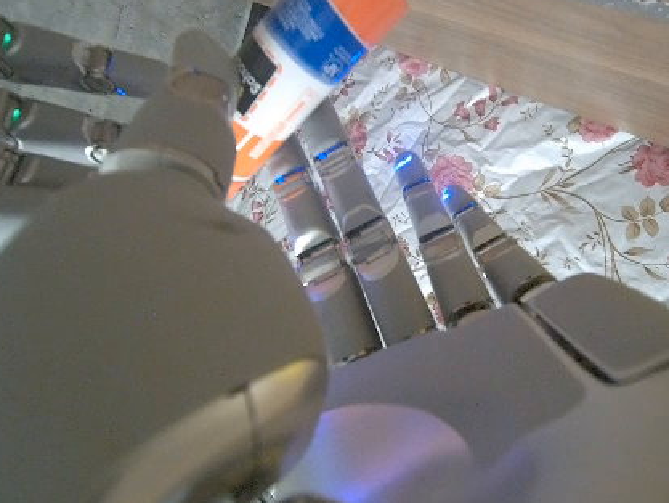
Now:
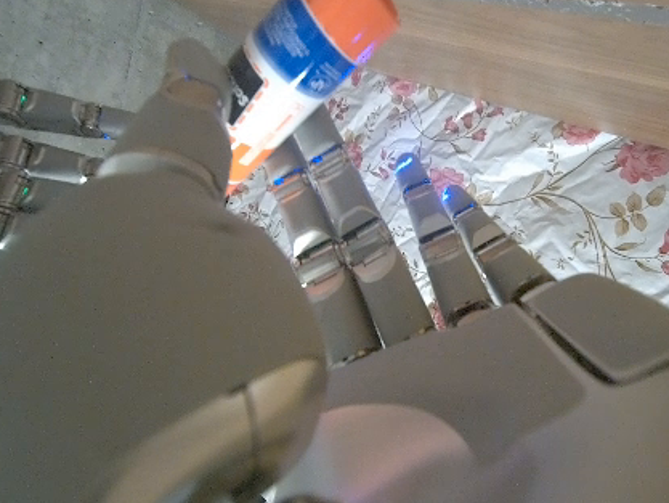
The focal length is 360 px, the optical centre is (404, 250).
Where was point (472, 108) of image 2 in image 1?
[485, 94]
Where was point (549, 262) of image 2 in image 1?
[556, 262]
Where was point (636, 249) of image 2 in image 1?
[645, 255]
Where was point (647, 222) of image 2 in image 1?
[659, 228]
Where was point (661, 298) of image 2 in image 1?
[667, 305]
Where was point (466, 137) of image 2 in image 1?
[477, 125]
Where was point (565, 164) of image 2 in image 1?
[578, 161]
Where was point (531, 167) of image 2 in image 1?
[543, 162]
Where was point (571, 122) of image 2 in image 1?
[589, 118]
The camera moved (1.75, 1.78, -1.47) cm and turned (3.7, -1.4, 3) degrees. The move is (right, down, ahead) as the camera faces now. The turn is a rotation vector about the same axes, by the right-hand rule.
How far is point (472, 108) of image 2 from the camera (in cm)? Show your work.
Same point in image 1: (485, 94)
Lens distortion: small, but non-square pixels can throw off triangulation
Depth ≈ 54.8 cm
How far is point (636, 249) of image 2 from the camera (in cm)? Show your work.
Same point in image 1: (645, 255)
Lens distortion: small
Corrected for the turn = (645, 255) rotated by (-3.7, 1.4, -3) degrees = (659, 265)
Parallax in x = 659 - 636 = 23 px
Pixels from centre = 659 - 404 = 255 px
Depth = (focal length · move right - pixels from centre · move ahead) / parallax = (360 · 1.75 - 255 · (-1.47)) / 23 = (630 - (-374.85)) / 23 = 1004.85 / 23 = 43.7 cm
